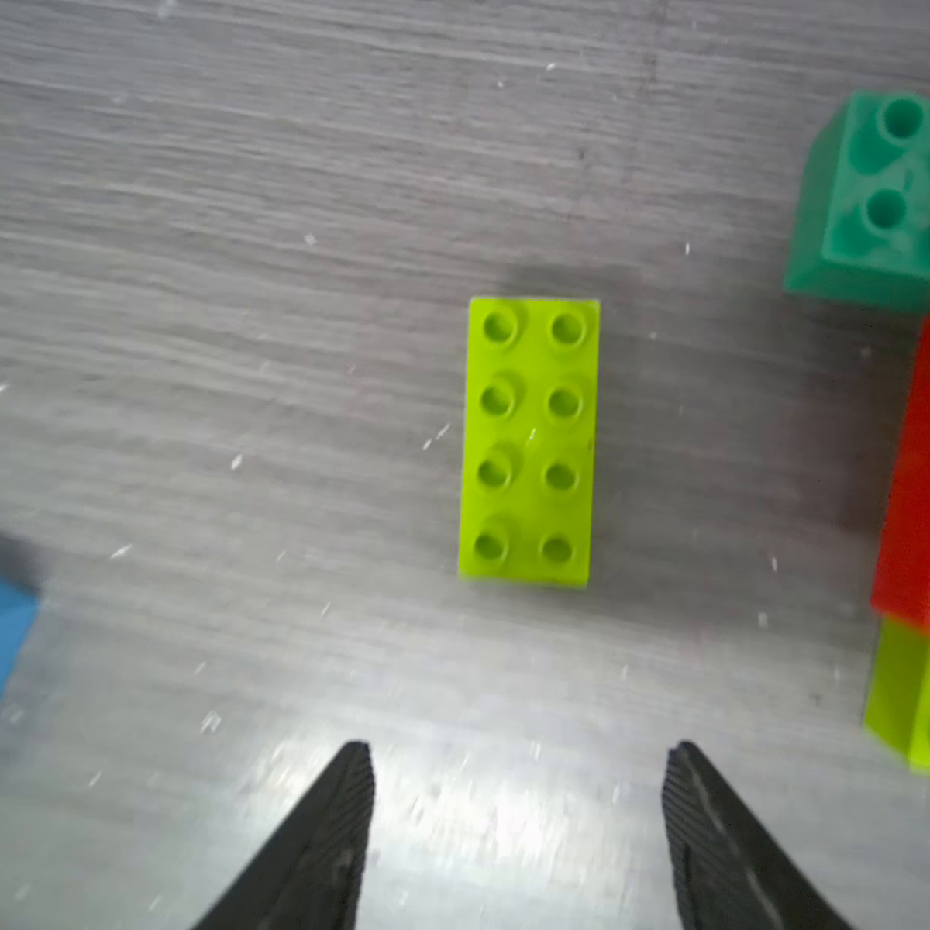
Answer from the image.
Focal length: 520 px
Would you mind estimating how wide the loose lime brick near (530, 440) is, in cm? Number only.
3.2
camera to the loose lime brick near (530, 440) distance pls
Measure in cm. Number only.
12.8
